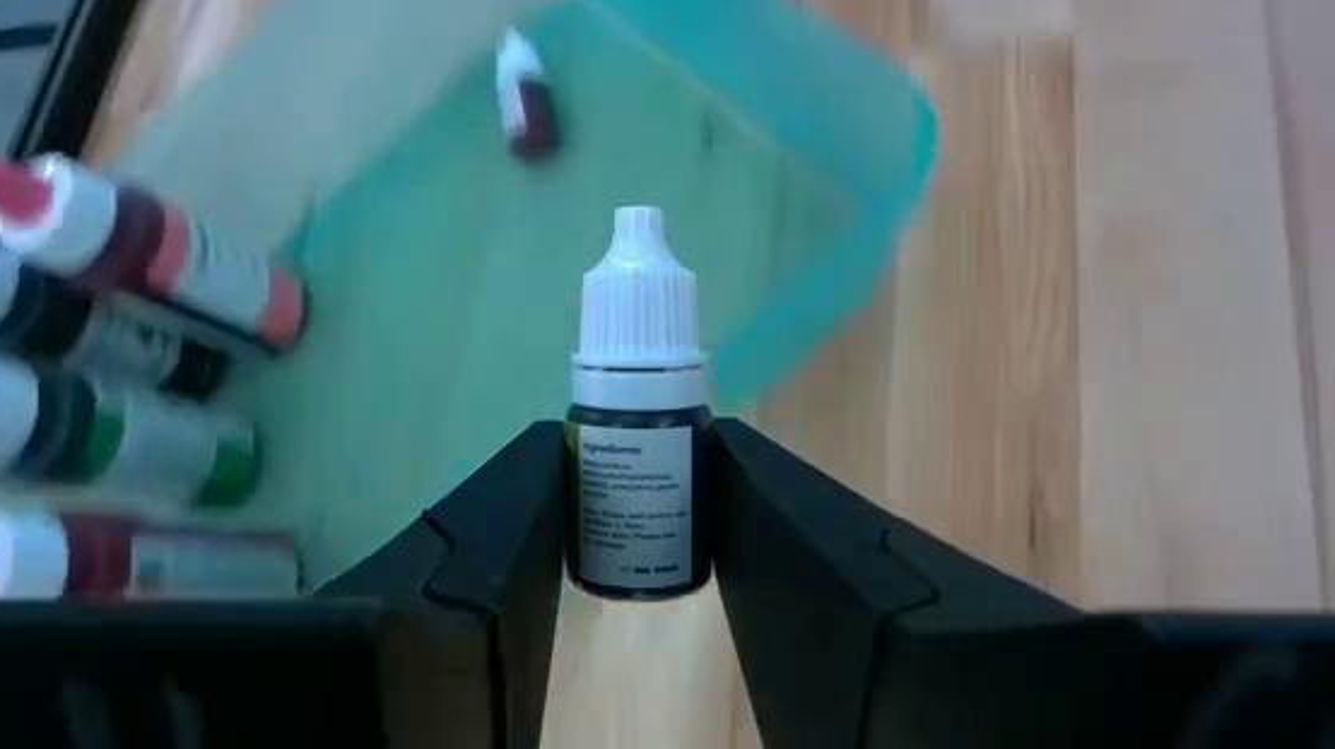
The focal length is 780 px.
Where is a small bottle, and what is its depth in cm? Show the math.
Position in the image: (637, 422)
Endpoints: (640, 208), (640, 598)
Size in the image = 598 - 208 = 390 px
True size ≈ 4.7 cm
Depth = focal length * true size / size in the image = 780 * 4.7 / 390 = 9.4 cm
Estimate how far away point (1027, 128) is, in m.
0.22
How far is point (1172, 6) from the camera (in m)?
0.21
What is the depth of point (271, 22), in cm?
24.7
